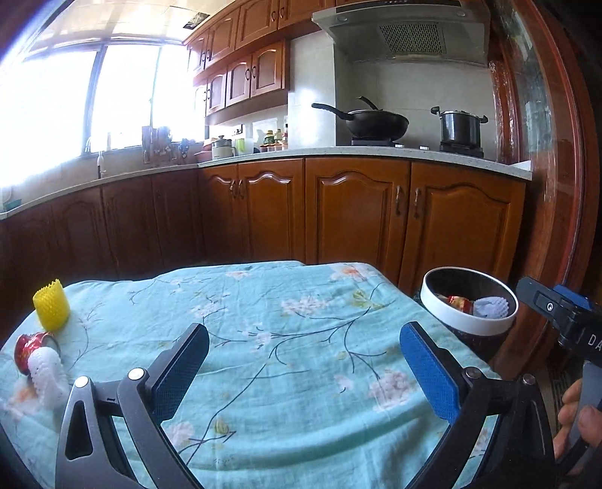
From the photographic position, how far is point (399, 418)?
0.16 meters

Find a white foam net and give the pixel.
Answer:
[47, 375]

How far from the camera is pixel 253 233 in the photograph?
1.24 m

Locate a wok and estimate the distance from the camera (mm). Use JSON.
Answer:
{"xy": [376, 122], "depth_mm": 857}

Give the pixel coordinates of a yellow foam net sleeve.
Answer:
(52, 309)

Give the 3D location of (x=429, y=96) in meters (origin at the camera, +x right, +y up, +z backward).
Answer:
(0.696, 0.907, -0.932)

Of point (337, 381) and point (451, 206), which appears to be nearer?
point (337, 381)

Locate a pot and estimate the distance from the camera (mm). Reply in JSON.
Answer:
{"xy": [461, 128], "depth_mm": 691}

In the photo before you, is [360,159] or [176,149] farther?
[176,149]

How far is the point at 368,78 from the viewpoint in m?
1.07

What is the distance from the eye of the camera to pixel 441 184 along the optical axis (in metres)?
0.67

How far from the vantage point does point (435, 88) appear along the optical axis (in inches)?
35.06

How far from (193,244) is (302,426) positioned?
1.54 meters

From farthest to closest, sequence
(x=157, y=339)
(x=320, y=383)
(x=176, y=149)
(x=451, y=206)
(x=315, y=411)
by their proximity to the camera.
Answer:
(x=176, y=149), (x=451, y=206), (x=157, y=339), (x=320, y=383), (x=315, y=411)

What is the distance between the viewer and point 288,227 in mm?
1092

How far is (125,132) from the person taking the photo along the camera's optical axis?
123.8 cm

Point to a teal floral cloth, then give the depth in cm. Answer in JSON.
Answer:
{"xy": [286, 320], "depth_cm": 32.0}

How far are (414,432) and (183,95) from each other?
100.32 inches

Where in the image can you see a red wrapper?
[31,345]

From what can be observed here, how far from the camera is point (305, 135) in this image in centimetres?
119.9

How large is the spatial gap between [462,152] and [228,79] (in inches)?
65.21

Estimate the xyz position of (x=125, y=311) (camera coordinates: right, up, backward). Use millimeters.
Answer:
(-315, -94, -307)

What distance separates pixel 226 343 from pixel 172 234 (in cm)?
133.5
